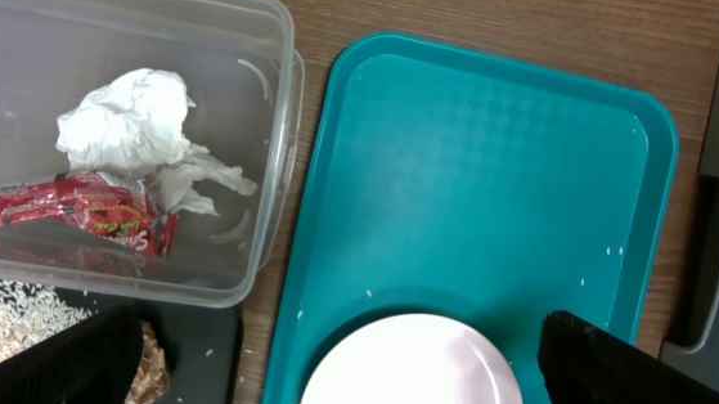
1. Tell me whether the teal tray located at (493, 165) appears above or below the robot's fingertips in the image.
The teal tray located at (493, 165) appears above the robot's fingertips in the image.
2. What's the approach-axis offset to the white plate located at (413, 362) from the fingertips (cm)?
The white plate located at (413, 362) is 17.8 centimetres ahead.
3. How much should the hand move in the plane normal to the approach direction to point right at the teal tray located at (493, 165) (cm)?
The in-plane displacement from the gripper axis to the teal tray located at (493, 165) amounts to 13.0 centimetres right and 7.5 centimetres down.
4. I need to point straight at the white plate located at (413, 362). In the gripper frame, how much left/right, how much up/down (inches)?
The alignment correction needed for the white plate located at (413, 362) in the gripper's frame is 2.4 inches right and 8.8 inches down.
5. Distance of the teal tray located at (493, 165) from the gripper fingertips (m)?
0.297 metres from the fingertips.
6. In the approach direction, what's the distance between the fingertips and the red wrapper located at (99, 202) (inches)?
Estimated 7.0 inches.
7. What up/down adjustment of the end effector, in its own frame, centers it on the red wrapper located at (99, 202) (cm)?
The gripper's vertical error to the red wrapper located at (99, 202), expressed in its own frame, is 6.9 centimetres down.
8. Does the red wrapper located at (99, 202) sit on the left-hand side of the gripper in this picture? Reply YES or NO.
YES.
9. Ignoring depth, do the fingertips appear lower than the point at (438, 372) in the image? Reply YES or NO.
NO.
